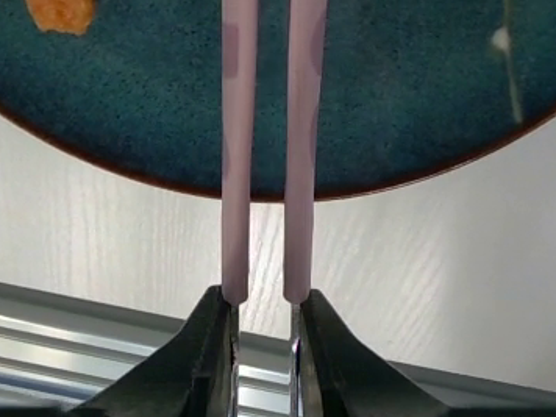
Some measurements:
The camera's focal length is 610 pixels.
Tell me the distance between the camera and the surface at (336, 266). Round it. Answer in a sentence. That's 25 cm.
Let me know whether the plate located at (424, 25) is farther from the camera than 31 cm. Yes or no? no
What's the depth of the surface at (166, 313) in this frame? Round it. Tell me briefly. Maybe 28 cm.
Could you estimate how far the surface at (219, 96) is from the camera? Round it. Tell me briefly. Approximately 18 cm.
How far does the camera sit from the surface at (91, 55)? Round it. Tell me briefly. Looks like 18 cm.
